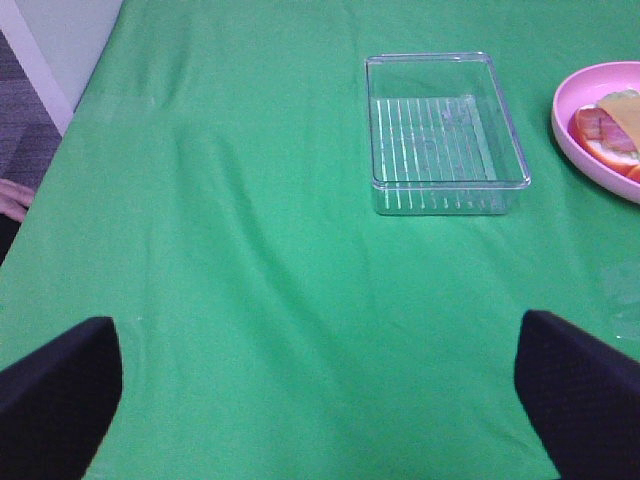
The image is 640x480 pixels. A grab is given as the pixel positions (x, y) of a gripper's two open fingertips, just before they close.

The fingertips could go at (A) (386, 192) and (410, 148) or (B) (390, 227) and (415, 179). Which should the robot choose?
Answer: B

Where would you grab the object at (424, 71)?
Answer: [[473, 130], [516, 121]]

